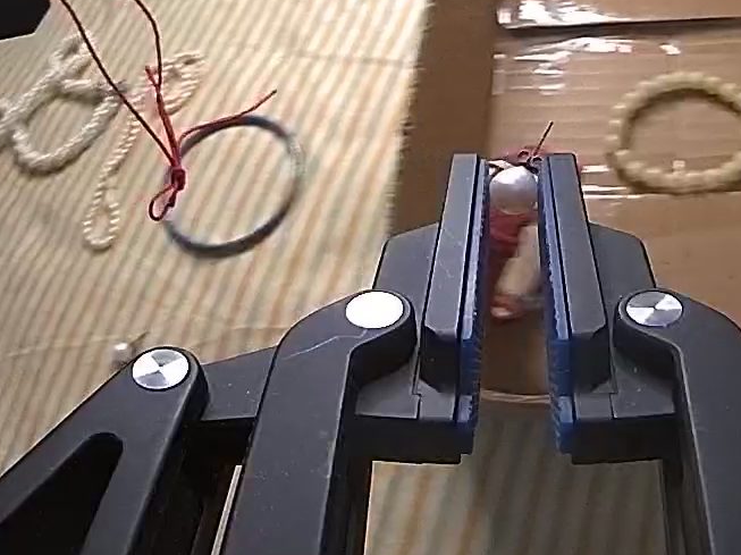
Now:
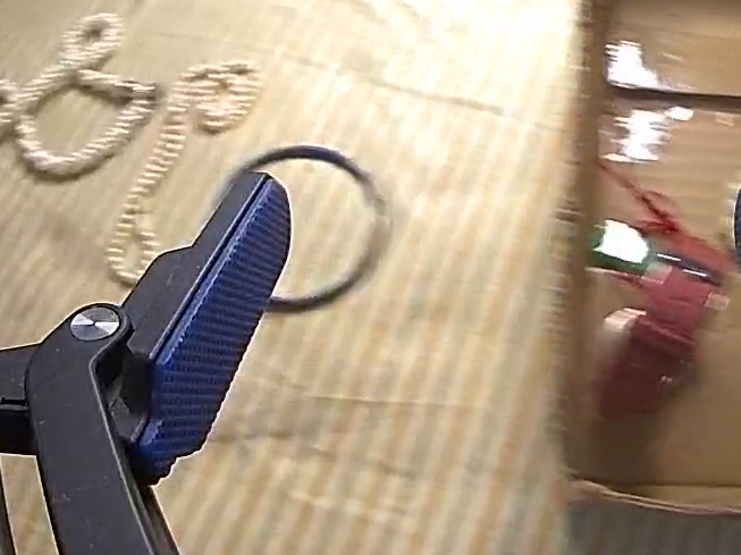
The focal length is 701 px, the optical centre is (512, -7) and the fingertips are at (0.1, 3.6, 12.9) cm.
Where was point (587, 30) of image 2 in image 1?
out of view
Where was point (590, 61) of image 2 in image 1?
[459, 10]
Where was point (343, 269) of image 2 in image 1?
[267, 215]
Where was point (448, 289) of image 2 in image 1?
[352, 225]
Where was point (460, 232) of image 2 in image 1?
[363, 174]
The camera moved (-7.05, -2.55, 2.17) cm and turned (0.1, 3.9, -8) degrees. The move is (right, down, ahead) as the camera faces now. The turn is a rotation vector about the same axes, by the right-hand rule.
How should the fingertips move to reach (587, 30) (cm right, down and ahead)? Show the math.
In image 1: out of view, so can't triangulate
Depth by eye ≈ 25.7 cm
Right of the camera = (x - centre x) · depth / focal length = (587 - 512) · 25.7 / 701 = 2.7 cm
Down from the camera = (y - centre y) · depth / focal length = (30 - (-7)) · 25.7 / 701 = 1.4 cm
Offset = (right, down, depth) - fingertips = (2.7, 1.4, 25.7) - (0.1, 3.6, 12.9) = (2.6, -2.2, 12.8) cm
Between the fingers? no
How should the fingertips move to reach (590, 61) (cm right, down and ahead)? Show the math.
In image 1: (459, 10)
Lens distortion: small
Without the rotation = (459, 10) rotated by (-0.1, -3.9, 8) degrees = (409, 0)
Parallax in x = 409 - 590 = -181 px
Pixels from centre = 409 - 512 = -103 px
Depth = (focal length · move right - pixels from centre · move ahead) / parallax = (701 · (-7.05) - (-103) · 2.17) / (-181) = (-4942.05 - (-223.51)) / (-181) = -4718.54 / (-181) = 26.1 cm
Right of the camera = (x - centre x) · depth / focal length = (590 - 512) · 26.1 / 701 = 2.9 cm
Down from the camera = (y - centre y) · depth / focal length = (61 - (-7)) · 26.1 / 701 = 2.5 cm
Offset = (right, down, depth) - fingertips = (2.9, 2.5, 26.1) - (0.1, 3.6, 12.9) = (2.8, -1.1, 13.2) cm
Between the fingers? no
